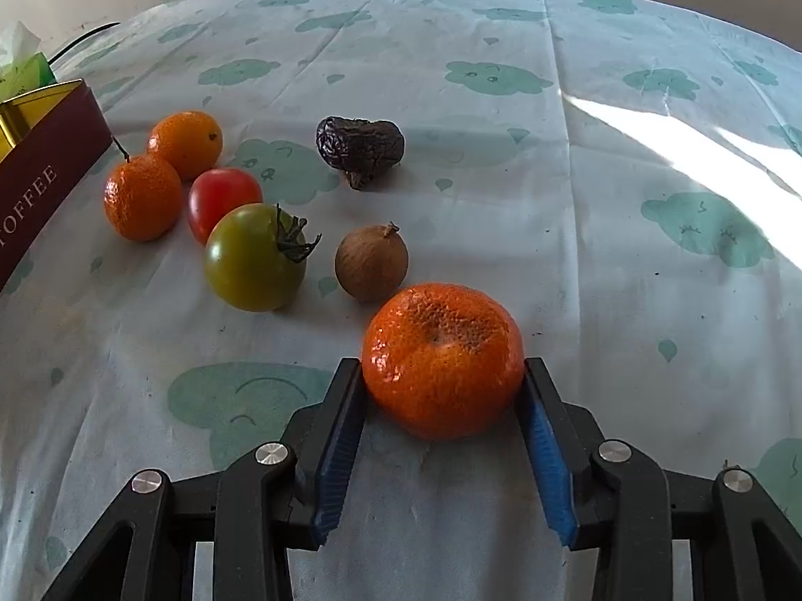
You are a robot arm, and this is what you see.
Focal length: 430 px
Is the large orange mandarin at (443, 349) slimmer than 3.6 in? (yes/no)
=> yes
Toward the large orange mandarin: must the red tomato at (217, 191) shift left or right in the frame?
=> right
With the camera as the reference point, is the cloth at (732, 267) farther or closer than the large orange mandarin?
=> farther
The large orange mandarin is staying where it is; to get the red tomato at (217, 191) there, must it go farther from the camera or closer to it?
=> closer
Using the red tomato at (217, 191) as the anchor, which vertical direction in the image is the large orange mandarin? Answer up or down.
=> down
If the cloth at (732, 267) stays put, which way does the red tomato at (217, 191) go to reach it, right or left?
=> right
